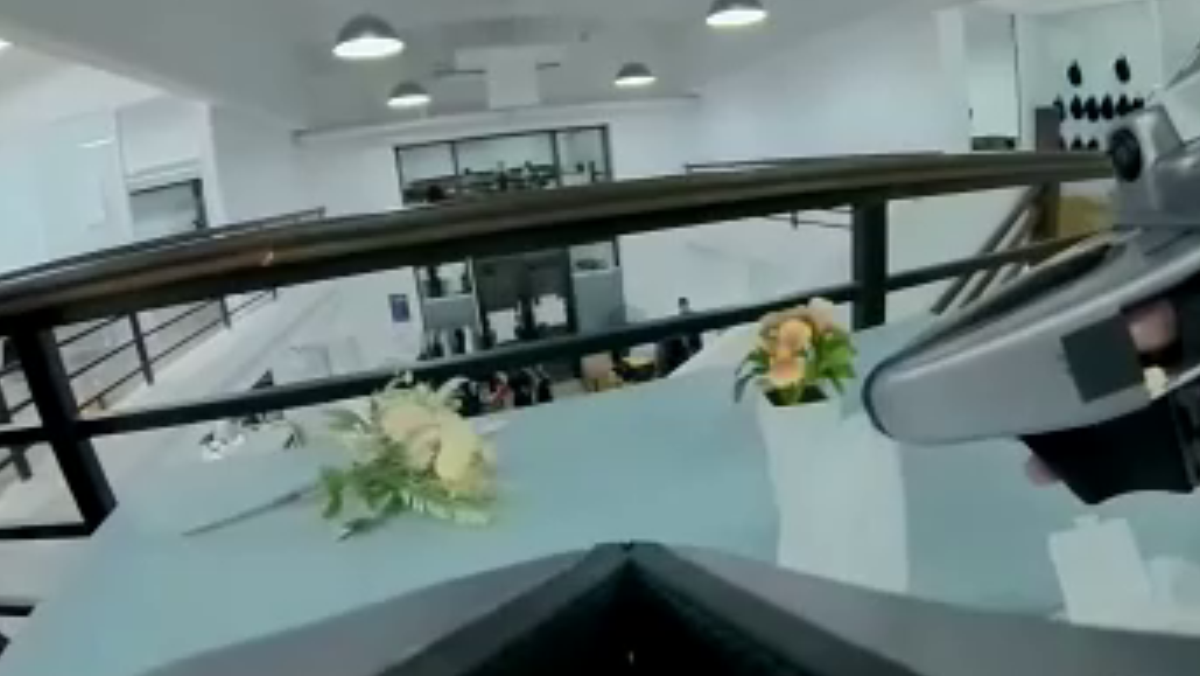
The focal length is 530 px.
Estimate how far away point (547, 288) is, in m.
7.79
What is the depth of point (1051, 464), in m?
0.13
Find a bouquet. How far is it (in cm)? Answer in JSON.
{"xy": [806, 355], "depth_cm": 44.6}
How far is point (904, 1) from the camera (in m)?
3.65
